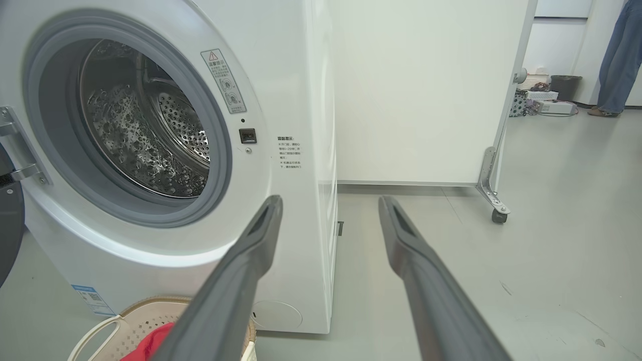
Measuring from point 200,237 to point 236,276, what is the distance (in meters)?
0.424

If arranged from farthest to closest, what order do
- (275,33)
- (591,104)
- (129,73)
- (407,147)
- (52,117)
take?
(591,104) → (407,147) → (129,73) → (52,117) → (275,33)

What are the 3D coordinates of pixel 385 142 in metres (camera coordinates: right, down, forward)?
(0.254, -0.221, 0.945)

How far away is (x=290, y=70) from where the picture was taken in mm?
283

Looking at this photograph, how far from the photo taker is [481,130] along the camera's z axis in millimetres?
872

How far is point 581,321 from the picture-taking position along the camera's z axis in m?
0.529

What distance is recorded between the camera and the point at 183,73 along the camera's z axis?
31.1 cm

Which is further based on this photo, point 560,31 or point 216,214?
point 560,31

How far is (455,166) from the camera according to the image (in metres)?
0.954

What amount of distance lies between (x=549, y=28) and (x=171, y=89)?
371.9 centimetres

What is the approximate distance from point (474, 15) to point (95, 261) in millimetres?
1165

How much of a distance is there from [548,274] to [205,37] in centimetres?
94.8

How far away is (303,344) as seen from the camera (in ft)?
1.802

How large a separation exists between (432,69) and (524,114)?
2.137 metres

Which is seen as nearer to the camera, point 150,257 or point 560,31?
point 150,257

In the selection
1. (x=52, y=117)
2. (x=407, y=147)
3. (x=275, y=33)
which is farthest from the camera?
(x=407, y=147)

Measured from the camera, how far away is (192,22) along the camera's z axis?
0.280m

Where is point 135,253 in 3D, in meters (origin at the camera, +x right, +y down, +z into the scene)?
(-0.357, 0.105, 0.468)

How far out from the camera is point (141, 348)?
1.268 feet

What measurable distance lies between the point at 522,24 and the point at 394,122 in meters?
0.463

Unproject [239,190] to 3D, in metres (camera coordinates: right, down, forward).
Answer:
(-0.127, -0.014, 0.388)

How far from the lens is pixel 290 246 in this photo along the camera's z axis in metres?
0.413
